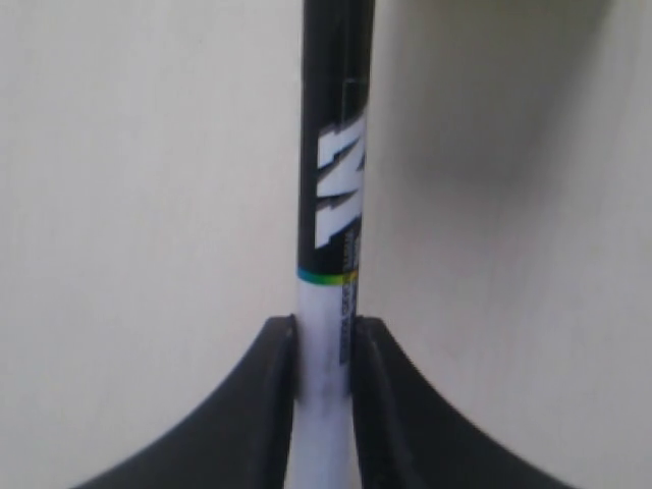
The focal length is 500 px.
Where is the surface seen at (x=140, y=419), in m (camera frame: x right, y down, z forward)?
(-0.066, 0.071, 0.182)

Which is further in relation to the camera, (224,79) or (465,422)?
(224,79)

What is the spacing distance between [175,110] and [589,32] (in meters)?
0.125

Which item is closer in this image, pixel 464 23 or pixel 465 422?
pixel 465 422

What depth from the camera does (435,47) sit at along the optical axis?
0.461ft

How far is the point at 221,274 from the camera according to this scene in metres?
0.168

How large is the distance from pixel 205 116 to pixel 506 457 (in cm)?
13.5

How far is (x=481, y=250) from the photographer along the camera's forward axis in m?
0.139

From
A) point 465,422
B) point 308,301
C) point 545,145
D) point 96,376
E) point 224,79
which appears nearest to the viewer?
point 465,422

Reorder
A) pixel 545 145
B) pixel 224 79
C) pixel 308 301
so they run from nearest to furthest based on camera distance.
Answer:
pixel 308 301 < pixel 545 145 < pixel 224 79

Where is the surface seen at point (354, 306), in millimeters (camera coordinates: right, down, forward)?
(6, 17, 103)

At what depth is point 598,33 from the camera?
0.417 feet

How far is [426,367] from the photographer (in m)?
0.146

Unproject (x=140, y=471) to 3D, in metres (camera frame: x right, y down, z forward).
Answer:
(-0.022, 0.030, 0.060)

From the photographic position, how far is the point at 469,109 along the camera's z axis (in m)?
0.139

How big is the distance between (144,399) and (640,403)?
6.09 inches

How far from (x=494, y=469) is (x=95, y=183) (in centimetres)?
16.5

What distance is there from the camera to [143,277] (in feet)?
0.585

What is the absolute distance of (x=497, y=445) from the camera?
0.070 metres

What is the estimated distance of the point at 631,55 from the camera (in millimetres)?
125

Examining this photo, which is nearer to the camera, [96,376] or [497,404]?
[497,404]

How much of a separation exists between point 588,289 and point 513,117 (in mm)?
49

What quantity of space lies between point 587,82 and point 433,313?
0.073 m
